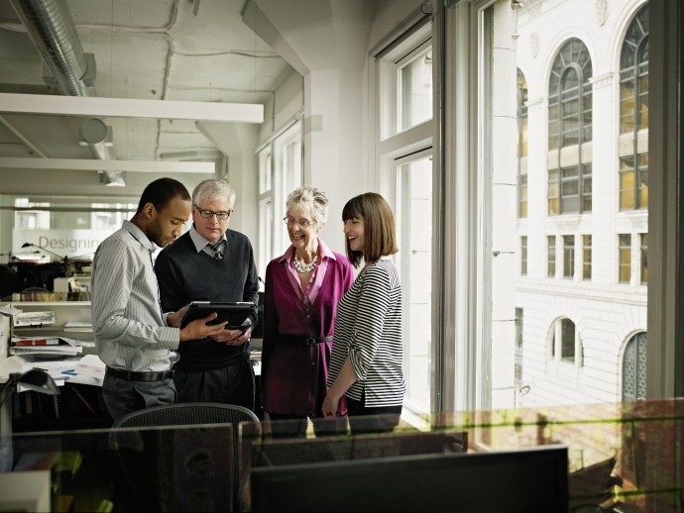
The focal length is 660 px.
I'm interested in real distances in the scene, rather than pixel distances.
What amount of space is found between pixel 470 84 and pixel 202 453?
2543mm

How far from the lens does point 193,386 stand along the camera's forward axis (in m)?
2.44

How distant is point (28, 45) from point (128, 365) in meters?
2.78

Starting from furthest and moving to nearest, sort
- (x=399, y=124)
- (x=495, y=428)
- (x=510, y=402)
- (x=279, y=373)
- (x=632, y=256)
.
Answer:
(x=399, y=124)
(x=510, y=402)
(x=279, y=373)
(x=632, y=256)
(x=495, y=428)

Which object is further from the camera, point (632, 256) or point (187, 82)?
point (187, 82)

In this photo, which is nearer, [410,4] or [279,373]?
[279,373]

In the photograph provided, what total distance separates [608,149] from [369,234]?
851 mm

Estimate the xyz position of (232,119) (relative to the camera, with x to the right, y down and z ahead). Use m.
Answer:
(-0.69, -0.86, 4.18)

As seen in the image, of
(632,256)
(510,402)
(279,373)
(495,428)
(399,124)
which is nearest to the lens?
(495,428)

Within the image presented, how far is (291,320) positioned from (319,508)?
5.58 ft

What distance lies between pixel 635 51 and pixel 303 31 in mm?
2678

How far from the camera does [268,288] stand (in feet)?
8.72

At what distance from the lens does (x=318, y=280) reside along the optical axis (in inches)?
102

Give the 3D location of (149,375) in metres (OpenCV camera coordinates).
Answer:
(-0.64, 0.40, 2.21)

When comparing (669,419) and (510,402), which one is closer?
(669,419)

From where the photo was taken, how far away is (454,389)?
3121 millimetres

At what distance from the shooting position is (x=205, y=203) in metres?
2.49

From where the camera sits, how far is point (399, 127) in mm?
4223

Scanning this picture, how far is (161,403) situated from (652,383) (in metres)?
1.53

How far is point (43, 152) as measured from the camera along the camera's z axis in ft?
14.3

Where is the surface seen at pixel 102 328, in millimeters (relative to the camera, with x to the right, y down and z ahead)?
(-752, 226, 2084)

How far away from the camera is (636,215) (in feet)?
6.69

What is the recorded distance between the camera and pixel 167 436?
943 mm
